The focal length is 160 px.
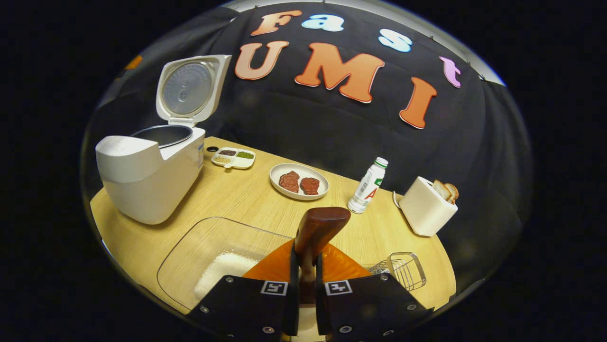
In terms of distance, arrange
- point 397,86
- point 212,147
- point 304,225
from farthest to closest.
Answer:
1. point 212,147
2. point 397,86
3. point 304,225

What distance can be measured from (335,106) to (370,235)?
576mm

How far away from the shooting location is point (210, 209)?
0.301 metres

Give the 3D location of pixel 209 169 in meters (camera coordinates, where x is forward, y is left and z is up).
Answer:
(0.466, 0.339, 0.021)

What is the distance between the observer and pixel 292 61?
1.684 ft

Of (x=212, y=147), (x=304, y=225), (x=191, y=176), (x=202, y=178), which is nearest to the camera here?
(x=304, y=225)

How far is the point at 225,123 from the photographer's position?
2.409 feet

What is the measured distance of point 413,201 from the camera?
0.441 m

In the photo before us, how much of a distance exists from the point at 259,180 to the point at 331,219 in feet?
1.431

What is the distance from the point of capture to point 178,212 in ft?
0.821

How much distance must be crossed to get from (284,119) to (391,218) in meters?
0.650

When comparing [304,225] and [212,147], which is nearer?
[304,225]

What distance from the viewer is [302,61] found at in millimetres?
510

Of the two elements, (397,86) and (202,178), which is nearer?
(202,178)

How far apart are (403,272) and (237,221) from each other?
40.7 centimetres

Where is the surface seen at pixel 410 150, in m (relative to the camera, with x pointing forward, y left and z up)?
(0.596, -0.512, 0.132)

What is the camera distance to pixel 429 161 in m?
0.588

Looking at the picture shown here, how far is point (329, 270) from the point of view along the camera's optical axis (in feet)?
0.272

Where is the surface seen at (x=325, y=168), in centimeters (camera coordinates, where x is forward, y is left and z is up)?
(74.3, -10.2, 3.4)

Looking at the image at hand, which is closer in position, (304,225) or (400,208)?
(304,225)

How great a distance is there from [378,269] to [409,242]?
25.4cm

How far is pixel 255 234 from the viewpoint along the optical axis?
0.629ft

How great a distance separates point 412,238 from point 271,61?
39.31 inches
